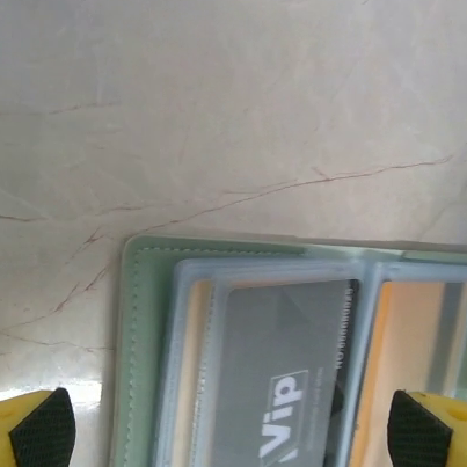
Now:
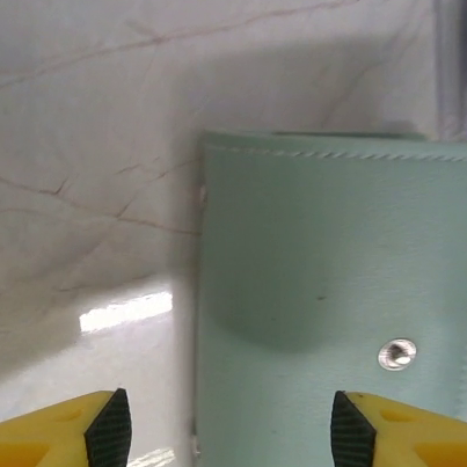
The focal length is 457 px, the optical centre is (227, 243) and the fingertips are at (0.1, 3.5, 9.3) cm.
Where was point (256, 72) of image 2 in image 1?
[381, 203]
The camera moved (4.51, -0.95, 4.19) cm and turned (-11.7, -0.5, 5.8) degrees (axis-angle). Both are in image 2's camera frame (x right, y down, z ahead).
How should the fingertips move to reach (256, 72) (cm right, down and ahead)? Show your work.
Same point in image 1: (381, 203)
Lens distortion: small
Corrected for the turn = (381, 203) rotated by (11.7, 0.5, -5.8) degrees = (382, 89)
Disparity in x = 382 - 256 = 126 px
Pixels from centre = 382 - 227 = 155 px
Depth = (focal length · move right - pixels from centre · move ahead) / disparity = (457 · 4.51 - 155 · 4.19) / 126 = (2061.07 - 649.45) / 126 = 1411.62 / 126 = 11.2 cm
Right of the camera = (x - centre x) · depth / focal length = (256 - 227) · 11.2 / 457 = 0.7 cm
Down from the camera = (y - centre y) · depth / focal length = (72 - 243) · 11.2 / 457 = -4.2 cm
Offset = (right, down, depth) - fingertips = (0.7, -4.2, 11.2) - (0.1, 3.5, 9.3) = (0.6, -7.7, 1.9) cm
Between the fingers? no
